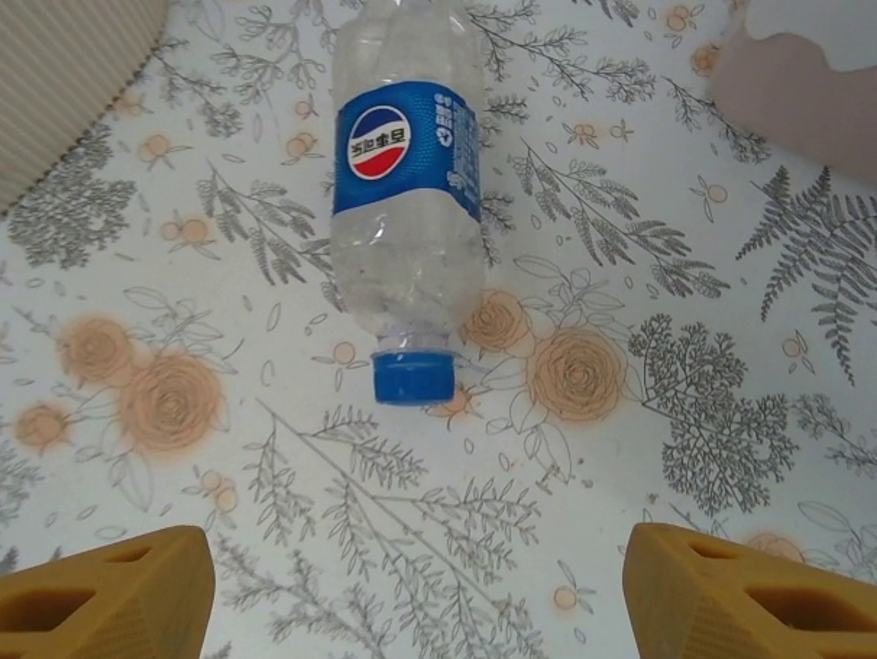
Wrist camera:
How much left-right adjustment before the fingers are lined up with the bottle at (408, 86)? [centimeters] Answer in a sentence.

With respect to the gripper tips, the lateral displacement of the bottle at (408, 86) is 0.3 centimeters left.

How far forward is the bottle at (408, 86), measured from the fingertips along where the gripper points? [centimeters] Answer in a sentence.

The fingertips would draw even with the bottle at (408, 86) after a forward move of 15.7 centimeters.

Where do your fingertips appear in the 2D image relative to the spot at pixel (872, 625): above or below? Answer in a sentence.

In the 2D image, the fingertips are above the spot at pixel (872, 625).

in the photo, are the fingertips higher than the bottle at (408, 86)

No.

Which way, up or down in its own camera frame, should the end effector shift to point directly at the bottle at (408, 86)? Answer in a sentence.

As shown by the wrist cam, the gripper reaches the bottle at (408, 86) in aim by moving up.

